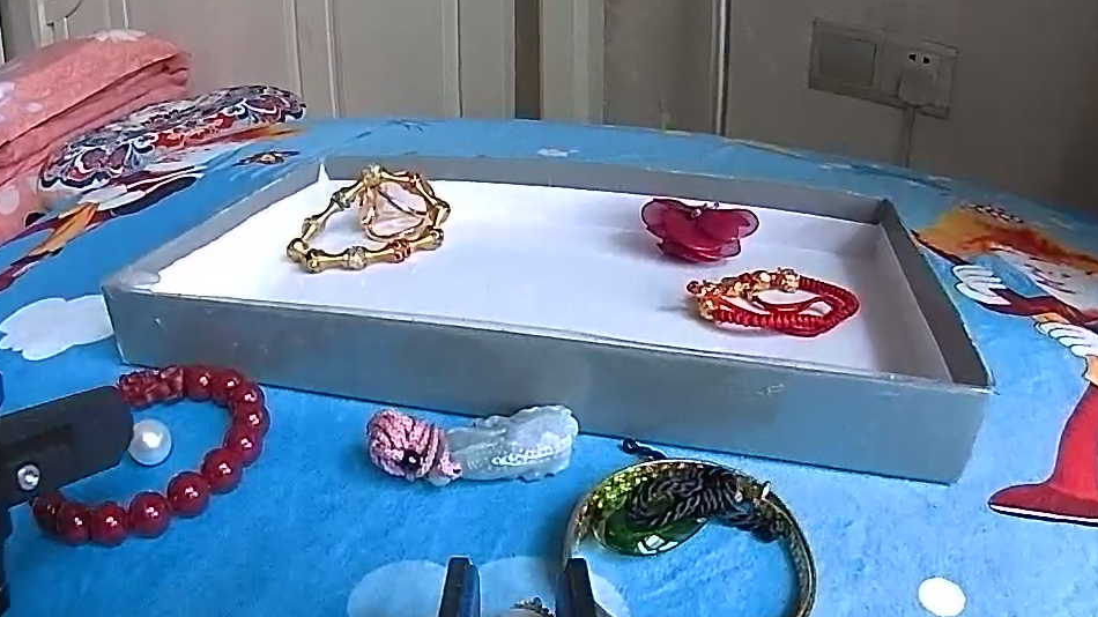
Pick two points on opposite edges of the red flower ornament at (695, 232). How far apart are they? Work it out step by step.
True span ≈ 4.2 cm
Endpoints: (644, 226), (744, 239)
Span in pixels = sqrt((744 - 644)^2 + (239 - 226)^2) = 101 px
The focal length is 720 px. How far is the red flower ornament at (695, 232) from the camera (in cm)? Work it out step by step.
Depth = focal length * true span / span in pixels = 720 * 4.2 / 101 = 29.9 cm
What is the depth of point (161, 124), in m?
0.74
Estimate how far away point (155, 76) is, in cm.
108.1
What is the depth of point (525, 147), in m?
0.47
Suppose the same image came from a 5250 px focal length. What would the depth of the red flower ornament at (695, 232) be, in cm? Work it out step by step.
Depth = focal length * true span / span in pixels = 5250 * 4.2 / 101 = 218.3 cm
